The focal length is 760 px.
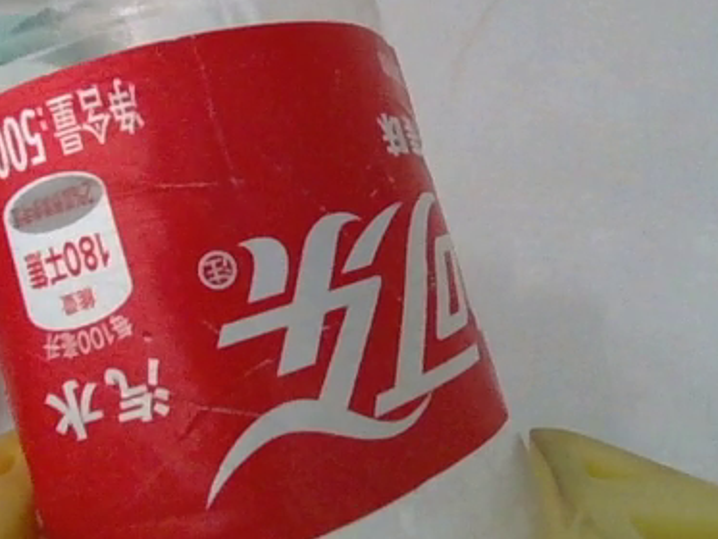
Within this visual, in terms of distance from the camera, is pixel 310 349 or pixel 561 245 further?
pixel 561 245

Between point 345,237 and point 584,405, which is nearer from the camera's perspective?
point 345,237

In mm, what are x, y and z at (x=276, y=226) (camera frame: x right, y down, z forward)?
(-7, -4, 68)

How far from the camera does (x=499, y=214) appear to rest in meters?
0.247

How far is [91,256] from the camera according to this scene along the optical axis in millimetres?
65

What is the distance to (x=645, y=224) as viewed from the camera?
0.237 metres

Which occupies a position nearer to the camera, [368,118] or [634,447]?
[368,118]

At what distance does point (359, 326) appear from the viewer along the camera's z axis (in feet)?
0.229

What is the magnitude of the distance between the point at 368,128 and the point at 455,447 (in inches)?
1.25

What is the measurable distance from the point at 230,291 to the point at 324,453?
1.6 cm

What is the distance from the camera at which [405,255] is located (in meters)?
0.074

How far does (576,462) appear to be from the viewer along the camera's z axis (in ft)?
0.282

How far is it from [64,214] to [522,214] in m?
0.197

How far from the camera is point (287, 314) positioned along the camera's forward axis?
0.221 feet

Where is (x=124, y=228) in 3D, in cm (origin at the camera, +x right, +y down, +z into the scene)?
(-2.1, -0.4, 6.5)

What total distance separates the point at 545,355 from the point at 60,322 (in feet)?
0.641

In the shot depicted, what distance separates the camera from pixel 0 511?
70mm

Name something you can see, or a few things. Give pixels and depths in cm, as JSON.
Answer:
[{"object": "red-labelled bottle", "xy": [239, 297], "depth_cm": 6.6}]
